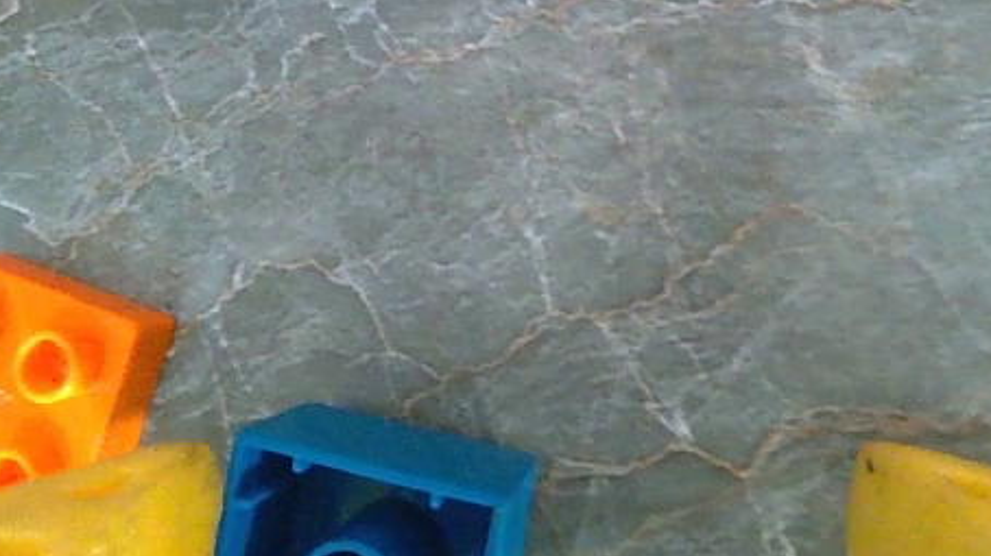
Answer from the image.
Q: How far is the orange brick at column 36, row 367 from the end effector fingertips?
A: 0.069 meters
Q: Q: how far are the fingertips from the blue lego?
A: 0.020 meters
